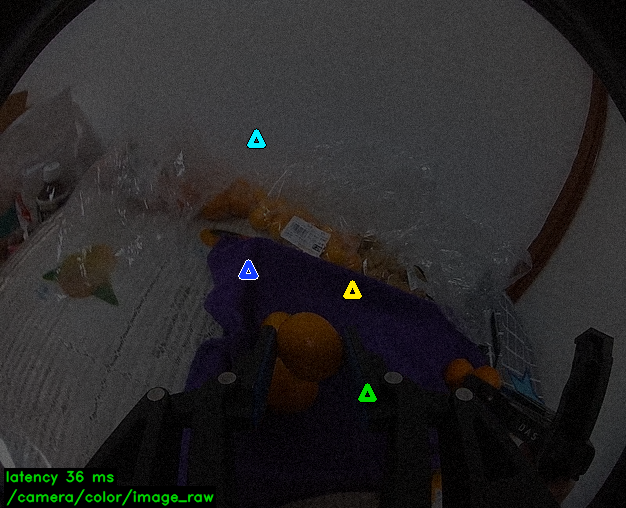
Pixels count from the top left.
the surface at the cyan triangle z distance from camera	33.3 centimeters
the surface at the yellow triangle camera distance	27.0 centimeters
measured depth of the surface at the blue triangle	19.9 centimeters
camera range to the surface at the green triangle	7.1 centimeters
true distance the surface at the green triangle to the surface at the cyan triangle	37.5 centimeters
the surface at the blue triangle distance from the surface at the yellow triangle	12.4 centimeters
